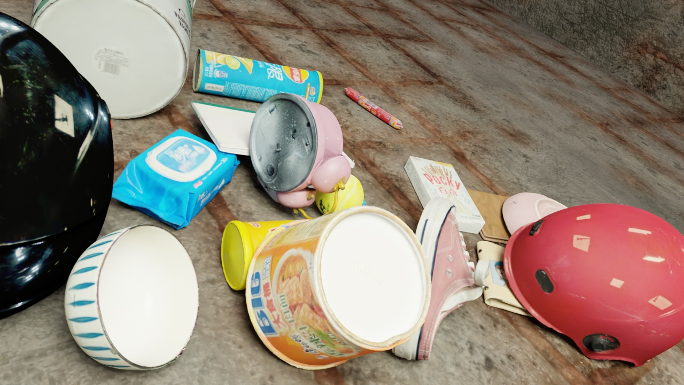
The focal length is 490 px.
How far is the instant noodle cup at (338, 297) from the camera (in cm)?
45.1
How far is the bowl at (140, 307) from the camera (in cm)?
40.9
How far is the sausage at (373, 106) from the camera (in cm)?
97.6
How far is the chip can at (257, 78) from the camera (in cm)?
83.7
